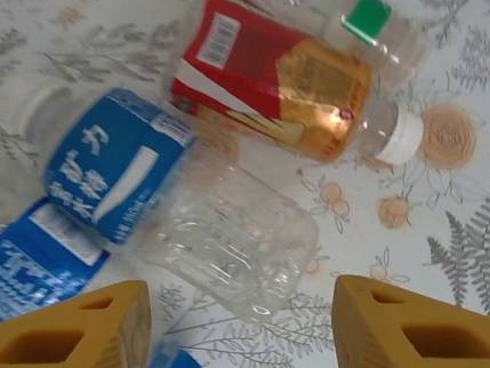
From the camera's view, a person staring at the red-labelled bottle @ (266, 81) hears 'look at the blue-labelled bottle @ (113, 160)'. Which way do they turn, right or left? left
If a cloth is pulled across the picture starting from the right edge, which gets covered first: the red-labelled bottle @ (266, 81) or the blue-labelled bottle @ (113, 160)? the red-labelled bottle
